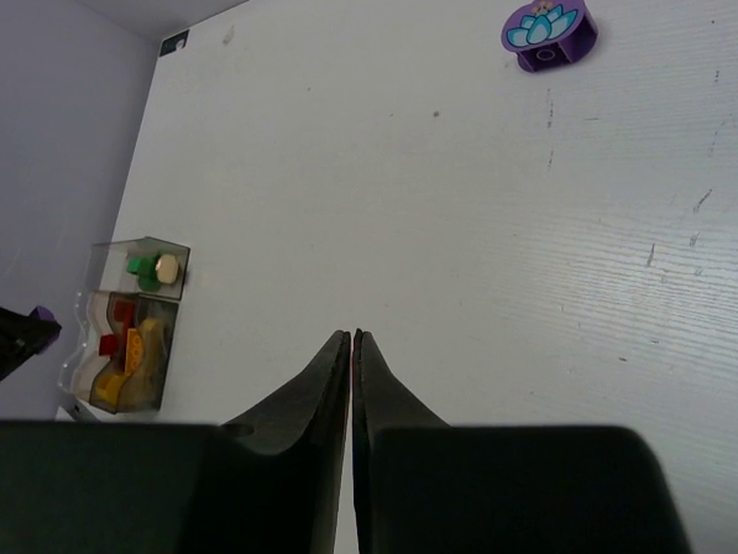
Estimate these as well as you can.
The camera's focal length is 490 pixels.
Input: is point (647, 318) nearer to camera compared to point (453, 407)
Reply YES or NO.
Output: YES
Input: From point (619, 32), how far is point (453, 407) in cm? Digits only.
Output: 30.4
Input: From where this photo was taken, how far away is point (501, 273) in cm? Digits only.
Output: 37.3
